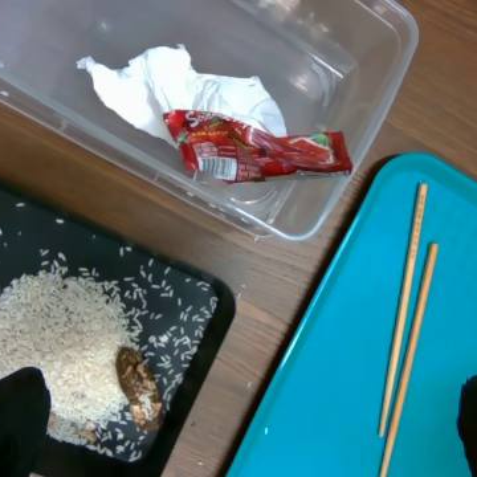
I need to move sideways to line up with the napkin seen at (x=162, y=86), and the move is 6.9cm to the left.
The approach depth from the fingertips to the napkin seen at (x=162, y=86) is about 26.5cm.
